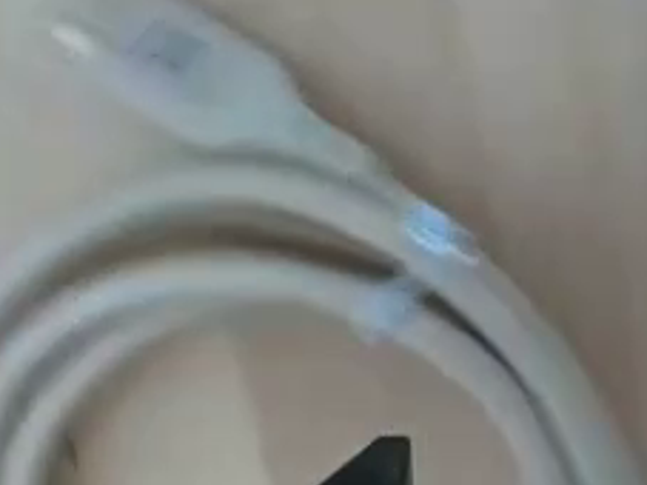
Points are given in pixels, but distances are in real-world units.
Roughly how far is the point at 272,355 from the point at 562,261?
0.167ft

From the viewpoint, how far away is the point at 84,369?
0.538 feet

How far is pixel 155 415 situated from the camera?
166 mm

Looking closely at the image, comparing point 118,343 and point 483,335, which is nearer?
point 483,335

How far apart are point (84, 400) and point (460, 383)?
0.227ft

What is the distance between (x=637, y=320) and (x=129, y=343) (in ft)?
0.275

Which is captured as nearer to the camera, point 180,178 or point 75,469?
point 180,178

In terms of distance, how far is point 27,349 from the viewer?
0.163m

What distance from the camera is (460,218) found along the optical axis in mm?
142

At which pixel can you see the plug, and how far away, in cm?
(143, 47), 15.3 cm

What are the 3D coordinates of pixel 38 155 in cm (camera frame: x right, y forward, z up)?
(-4.7, 16.3, 1.4)

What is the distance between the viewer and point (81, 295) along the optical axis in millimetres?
158

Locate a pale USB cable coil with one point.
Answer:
(240, 326)

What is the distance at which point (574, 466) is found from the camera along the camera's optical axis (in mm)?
134

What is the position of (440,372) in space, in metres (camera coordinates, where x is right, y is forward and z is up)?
(0.018, 0.141, -0.020)

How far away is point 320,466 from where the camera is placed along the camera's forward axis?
157mm

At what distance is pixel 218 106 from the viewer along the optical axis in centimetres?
15.1

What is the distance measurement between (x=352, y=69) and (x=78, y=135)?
4.8 cm
